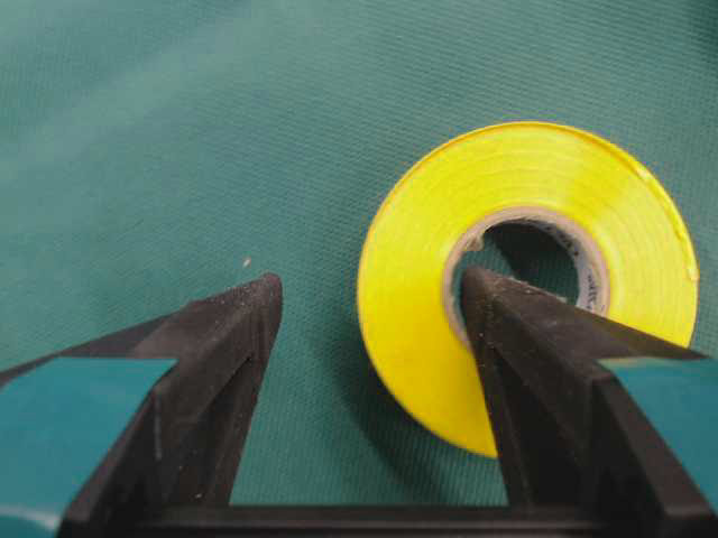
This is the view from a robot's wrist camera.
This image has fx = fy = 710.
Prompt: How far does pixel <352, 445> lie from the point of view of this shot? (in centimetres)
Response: The depth is 17.3cm.

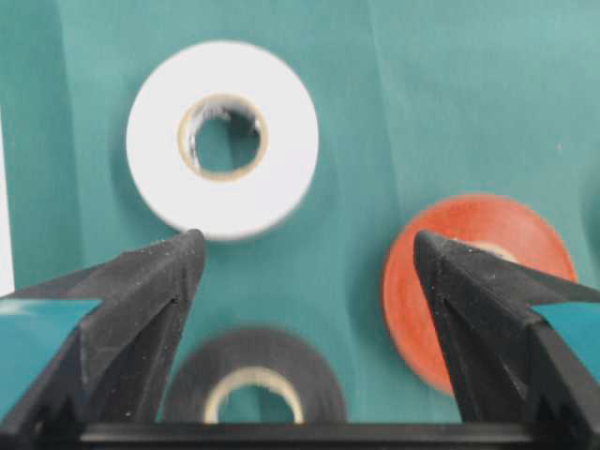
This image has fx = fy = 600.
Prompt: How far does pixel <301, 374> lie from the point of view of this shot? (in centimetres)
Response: The depth is 22.4cm.

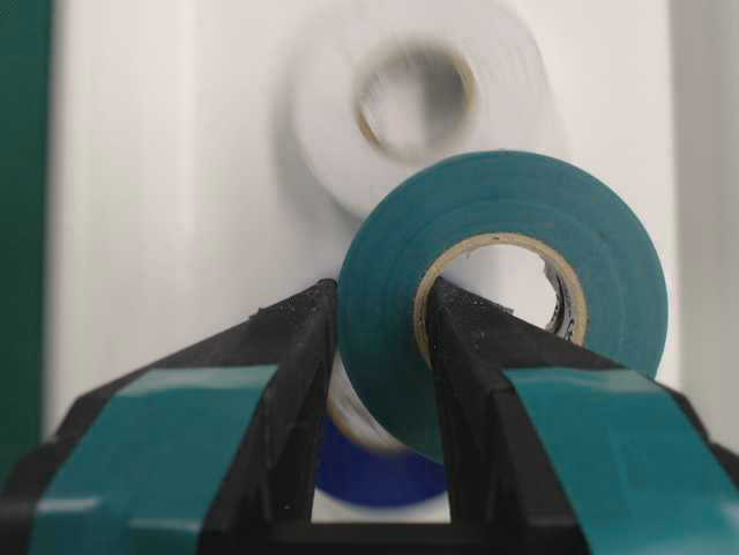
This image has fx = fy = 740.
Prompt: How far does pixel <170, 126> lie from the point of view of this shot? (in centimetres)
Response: The depth is 24.6cm.

